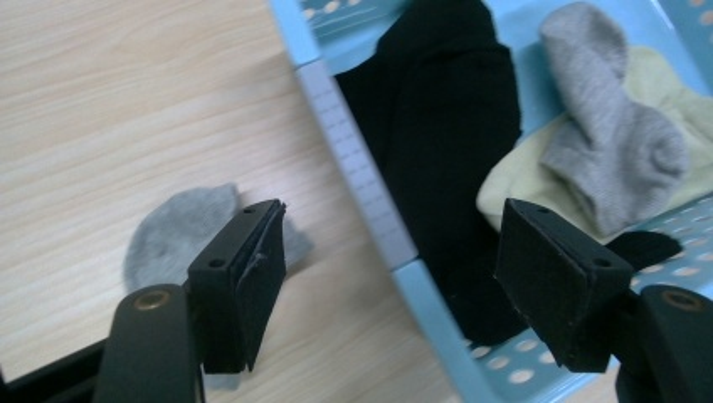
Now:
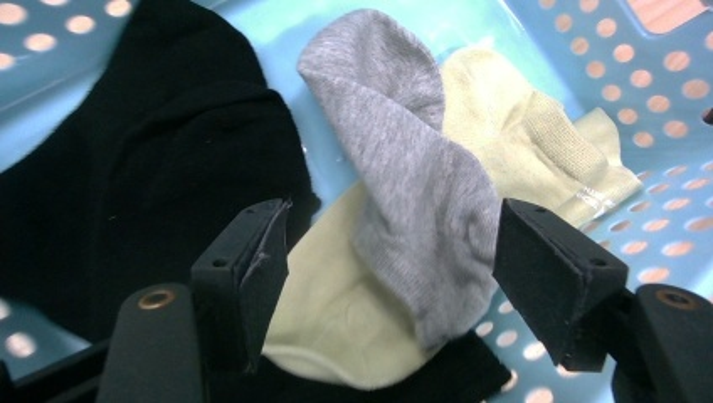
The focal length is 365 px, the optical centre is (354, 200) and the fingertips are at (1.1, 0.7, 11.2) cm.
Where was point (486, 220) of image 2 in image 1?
[674, 144]
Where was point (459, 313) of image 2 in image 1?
[640, 208]
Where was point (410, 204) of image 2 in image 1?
[610, 131]
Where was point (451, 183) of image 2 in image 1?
[633, 128]
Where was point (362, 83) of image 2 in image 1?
[587, 47]
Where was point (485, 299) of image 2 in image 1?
[663, 199]
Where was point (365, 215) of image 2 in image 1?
[559, 144]
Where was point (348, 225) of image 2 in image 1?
[541, 151]
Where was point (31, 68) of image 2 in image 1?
[345, 11]
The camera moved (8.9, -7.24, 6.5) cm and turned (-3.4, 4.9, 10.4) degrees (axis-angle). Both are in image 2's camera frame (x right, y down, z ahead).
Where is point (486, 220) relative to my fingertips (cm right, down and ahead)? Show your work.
In image 1: (674, 144)
Lens distortion: small
Without the rotation = (674, 144) rotated by (3.4, -4.9, -10.4) degrees = (611, 75)
Disparity in y = 75 - 220 = -145 px
Pixels from centre = 75 - 200 = -125 px
Depth = (focal length * move down - pixels from centre * move ahead) / disparity = (365 * (-7.24) - (-125) * 6.5) / (-145) = (-2642.6 - (-812.5)) / (-145) = -1830.1 / (-145) = 12.6 cm
Right of the camera = (x - centre x) * depth / focal length = (486 - 354) * 12.6 / 365 = 4.6 cm
Down from the camera = (y - centre y) * depth / focal length = (220 - 200) * 12.6 / 365 = 0.7 cm
From the fingertips = (right, down, depth) - fingertips = (4.6, 0.7, 12.6) - (1.1, 0.7, 11.2) = (3.5, 0.0, 1.4) cm
Between the fingers? maybe
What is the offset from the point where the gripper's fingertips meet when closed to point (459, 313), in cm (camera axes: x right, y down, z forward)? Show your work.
In image 1: (640, 208)
Lens distortion: small
Without the rotation = (640, 208) rotated by (3.4, -4.9, -10.4) degrees = (589, 140)
Disparity in y = 140 - 313 = -173 px
Pixels from centre = 140 - 200 = -60 px
Depth = (focal length * move down - pixels from centre * move ahead) / disparity = (365 * (-7.24) - (-60) * 6.5) / (-173) = (-2642.6 - (-390)) / (-173) = -2252.6 / (-173) = 13.0 cm
Right of the camera = (x - centre x) * depth / focal length = (459 - 354) * 13.0 / 365 = 3.7 cm
Down from the camera = (y - centre y) * depth / focal length = (313 - 200) * 13.0 / 365 = 4.0 cm
From the fingertips = (right, down, depth) - fingertips = (3.7, 4.0, 13.0) - (1.1, 0.7, 11.2) = (2.6, 3.3, 1.8) cm
Between the fingers? no
